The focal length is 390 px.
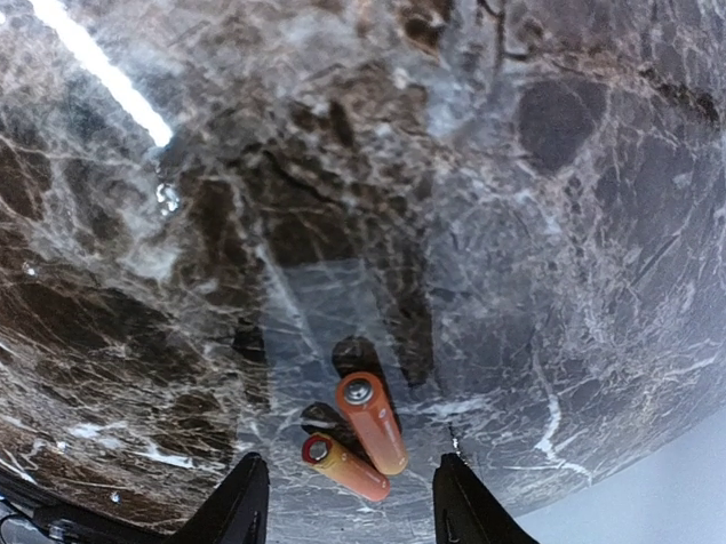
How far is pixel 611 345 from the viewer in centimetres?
9.6

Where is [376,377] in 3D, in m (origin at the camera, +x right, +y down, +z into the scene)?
(0.003, 0.023, 0.082)

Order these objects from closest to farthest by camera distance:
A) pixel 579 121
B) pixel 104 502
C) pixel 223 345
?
1. pixel 579 121
2. pixel 223 345
3. pixel 104 502

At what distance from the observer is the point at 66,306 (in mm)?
61

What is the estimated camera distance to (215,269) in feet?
0.201

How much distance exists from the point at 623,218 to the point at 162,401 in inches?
4.38

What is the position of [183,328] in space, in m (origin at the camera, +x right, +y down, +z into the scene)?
(-0.034, 0.011, 0.069)

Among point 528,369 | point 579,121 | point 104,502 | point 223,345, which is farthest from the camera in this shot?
point 104,502

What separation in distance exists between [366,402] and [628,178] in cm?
6.8

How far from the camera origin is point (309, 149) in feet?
0.166

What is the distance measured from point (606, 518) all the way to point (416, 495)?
24.9 cm

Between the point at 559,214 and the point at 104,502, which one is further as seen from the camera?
the point at 104,502

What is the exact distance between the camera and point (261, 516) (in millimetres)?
83

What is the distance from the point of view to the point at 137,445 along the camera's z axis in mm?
99

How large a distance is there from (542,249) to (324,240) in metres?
0.040

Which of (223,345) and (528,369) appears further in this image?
(528,369)

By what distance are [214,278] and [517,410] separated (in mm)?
97

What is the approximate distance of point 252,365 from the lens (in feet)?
0.257

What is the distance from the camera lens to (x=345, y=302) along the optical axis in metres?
0.070

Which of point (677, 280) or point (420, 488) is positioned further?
point (420, 488)

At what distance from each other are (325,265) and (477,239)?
1.02 inches

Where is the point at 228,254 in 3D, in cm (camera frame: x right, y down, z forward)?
(-2.1, -0.3, 6.0)

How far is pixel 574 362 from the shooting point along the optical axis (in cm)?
9.7
